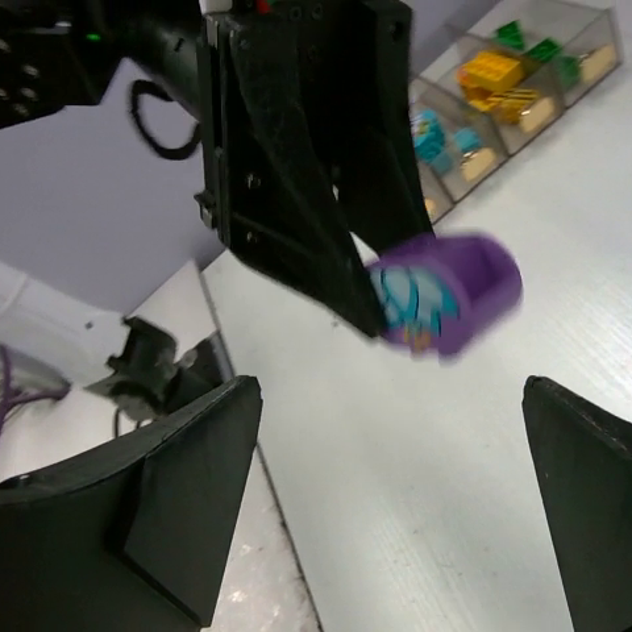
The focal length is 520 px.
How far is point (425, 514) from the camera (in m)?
0.41
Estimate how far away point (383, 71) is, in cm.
20.0
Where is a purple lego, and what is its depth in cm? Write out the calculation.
Position in the image: (444, 289)
Opposite edges: (385, 309), (519, 274)
Apparent span = √((519 - 385)² + (309 - 274)²) = 138 px
Actual span ≈ 5.0 cm
Distance = focal length · actual span / apparent span = 520 · 5.0 / 138 = 18.8 cm
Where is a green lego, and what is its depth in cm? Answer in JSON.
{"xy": [508, 36], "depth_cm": 64.3}
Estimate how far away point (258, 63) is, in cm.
16.7
